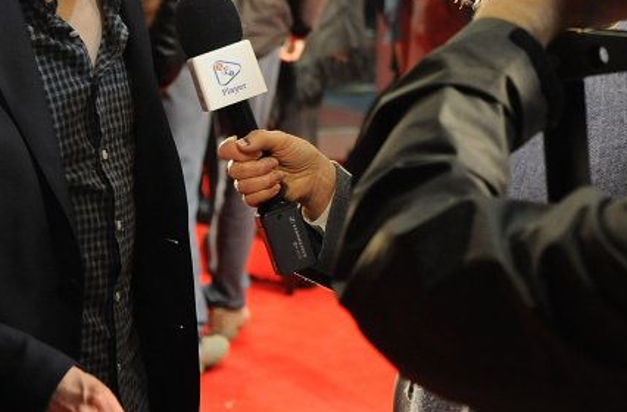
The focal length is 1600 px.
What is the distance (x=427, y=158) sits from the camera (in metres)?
1.14

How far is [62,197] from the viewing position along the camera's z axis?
6.91 ft

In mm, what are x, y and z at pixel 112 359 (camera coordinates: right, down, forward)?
(-276, 211, 2237)

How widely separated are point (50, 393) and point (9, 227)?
9.6 inches

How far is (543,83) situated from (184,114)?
3.87 metres

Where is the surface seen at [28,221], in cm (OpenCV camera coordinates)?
(-37, 2, 208)

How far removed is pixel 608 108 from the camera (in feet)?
6.33

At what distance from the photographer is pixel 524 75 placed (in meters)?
1.20

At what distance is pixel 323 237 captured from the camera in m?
2.25

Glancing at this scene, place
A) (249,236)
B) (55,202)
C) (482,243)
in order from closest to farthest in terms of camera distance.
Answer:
(482,243), (55,202), (249,236)

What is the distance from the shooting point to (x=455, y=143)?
1.15 m

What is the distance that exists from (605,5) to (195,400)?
4.04 ft

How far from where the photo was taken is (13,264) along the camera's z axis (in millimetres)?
2080

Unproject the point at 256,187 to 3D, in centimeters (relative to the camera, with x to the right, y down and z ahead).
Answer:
(-8, -3, 220)

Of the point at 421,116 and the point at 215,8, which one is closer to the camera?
the point at 421,116

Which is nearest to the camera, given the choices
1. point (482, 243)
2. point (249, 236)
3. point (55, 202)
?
point (482, 243)

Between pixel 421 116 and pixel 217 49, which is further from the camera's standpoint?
pixel 217 49

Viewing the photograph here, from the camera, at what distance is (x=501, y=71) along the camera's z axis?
119 centimetres

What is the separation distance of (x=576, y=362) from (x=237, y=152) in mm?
1189

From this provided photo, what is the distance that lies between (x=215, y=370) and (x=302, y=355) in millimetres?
327

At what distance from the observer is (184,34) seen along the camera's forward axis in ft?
7.80

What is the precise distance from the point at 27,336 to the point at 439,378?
0.96m

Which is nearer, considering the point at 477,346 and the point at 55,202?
the point at 477,346
